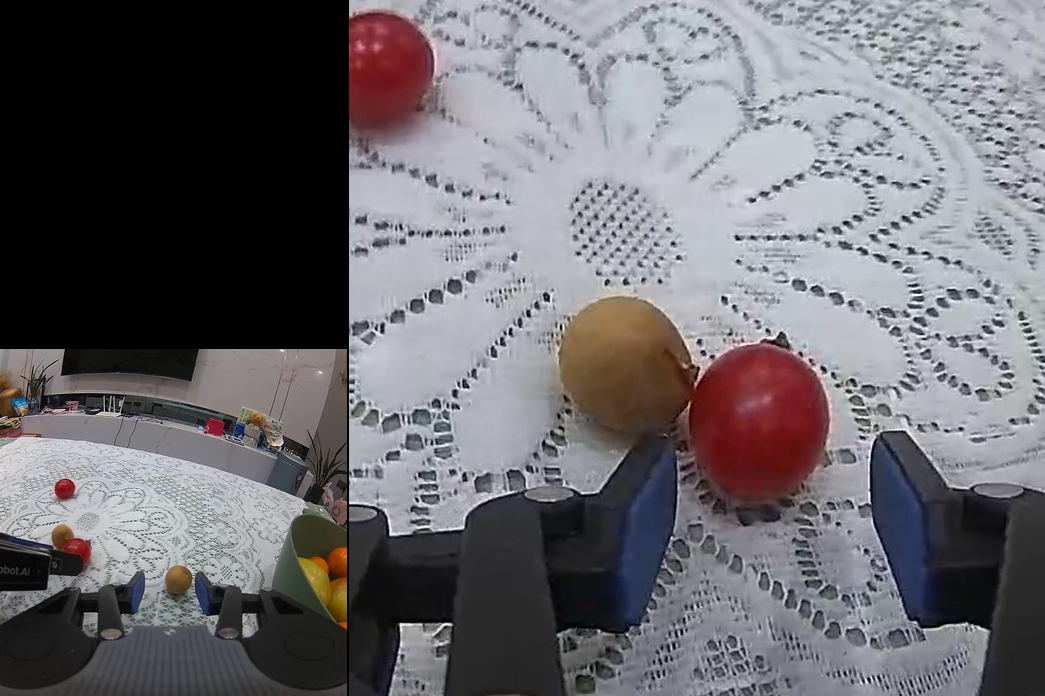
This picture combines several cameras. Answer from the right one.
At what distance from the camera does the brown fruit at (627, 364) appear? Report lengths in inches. ~6.9 in
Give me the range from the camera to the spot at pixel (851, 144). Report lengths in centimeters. ~27.4 cm
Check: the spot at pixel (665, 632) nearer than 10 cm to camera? no
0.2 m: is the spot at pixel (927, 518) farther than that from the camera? no
